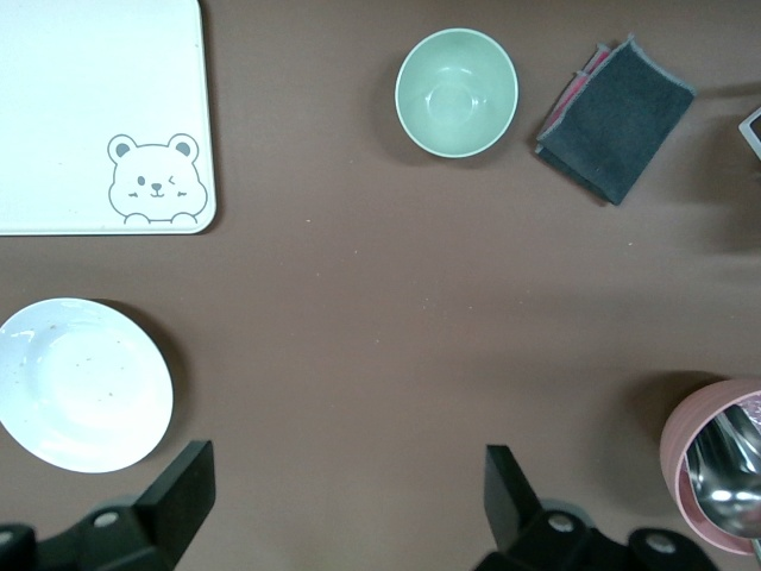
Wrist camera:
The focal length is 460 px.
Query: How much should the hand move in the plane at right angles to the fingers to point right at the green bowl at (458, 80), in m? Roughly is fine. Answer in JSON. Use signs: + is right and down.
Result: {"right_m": 0.09, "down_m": -0.24}
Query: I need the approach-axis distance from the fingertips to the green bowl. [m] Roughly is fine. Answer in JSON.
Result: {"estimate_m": 0.35}
